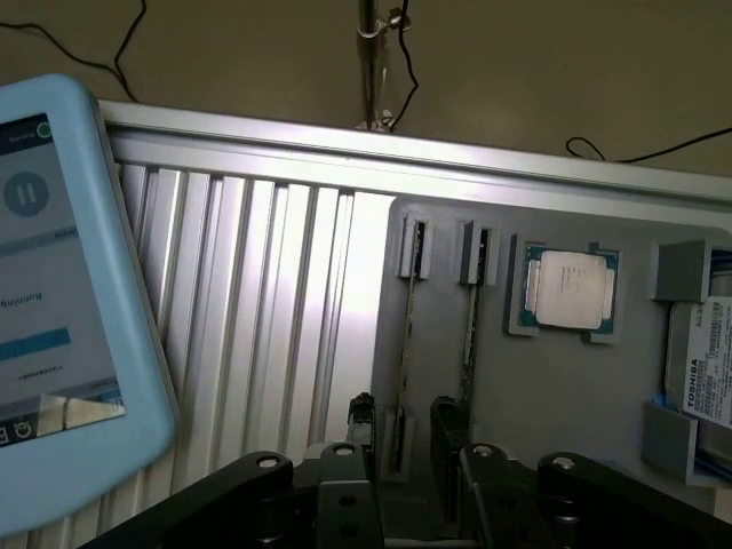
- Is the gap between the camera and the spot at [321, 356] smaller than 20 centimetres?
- Nope
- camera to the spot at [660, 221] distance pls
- Approx. 26.8 centimetres
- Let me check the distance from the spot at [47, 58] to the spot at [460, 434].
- Approx. 142.2 centimetres
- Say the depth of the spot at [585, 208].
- Approx. 27.0 centimetres
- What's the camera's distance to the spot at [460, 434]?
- Approx. 12.8 centimetres
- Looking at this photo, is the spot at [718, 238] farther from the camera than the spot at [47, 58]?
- Nope
